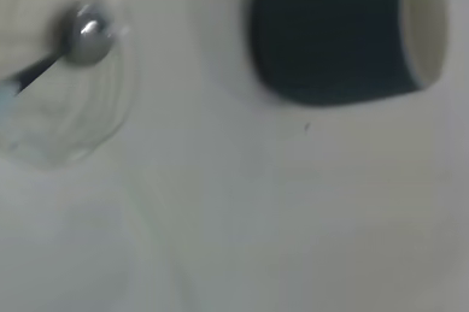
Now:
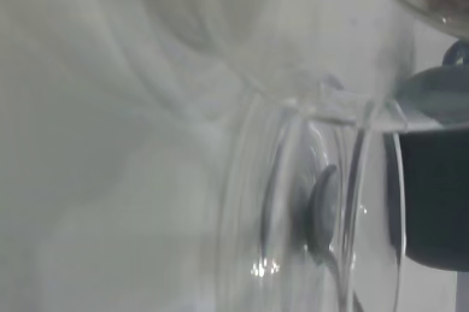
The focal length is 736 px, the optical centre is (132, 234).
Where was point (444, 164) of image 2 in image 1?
[284, 24]
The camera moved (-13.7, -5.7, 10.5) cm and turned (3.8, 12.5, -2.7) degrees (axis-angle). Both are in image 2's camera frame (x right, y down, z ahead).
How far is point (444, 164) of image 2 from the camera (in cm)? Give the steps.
In image 1: (284, 24)
Lens distortion: small
Corrected for the turn = (284, 24) rotated by (-3.8, -12.5, 2.7) degrees = (128, 83)
Disparity in x = 128 - 444 = -316 px
Pixels from centre = 128 - 132 = -4 px
Depth = (focal length * move right - pixels from centre * move ahead) / disparity = (736 * (-13.7) - (-4) * 10.5) / (-316) = (-10083.2 - (-42)) / (-316) = -10041.2 / (-316) = 31.8 cm
